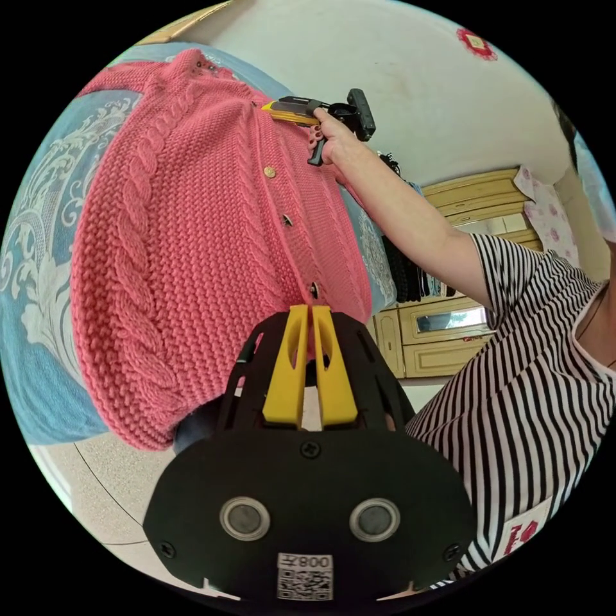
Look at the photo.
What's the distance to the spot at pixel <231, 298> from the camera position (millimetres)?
153 mm

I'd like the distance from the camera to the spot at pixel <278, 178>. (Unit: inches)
8.5 in

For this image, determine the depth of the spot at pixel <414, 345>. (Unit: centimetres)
151.6 cm

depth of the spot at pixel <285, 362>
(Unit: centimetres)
8.3 cm

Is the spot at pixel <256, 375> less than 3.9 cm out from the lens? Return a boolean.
false

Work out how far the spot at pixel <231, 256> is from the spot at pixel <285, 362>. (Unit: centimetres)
12.8 cm

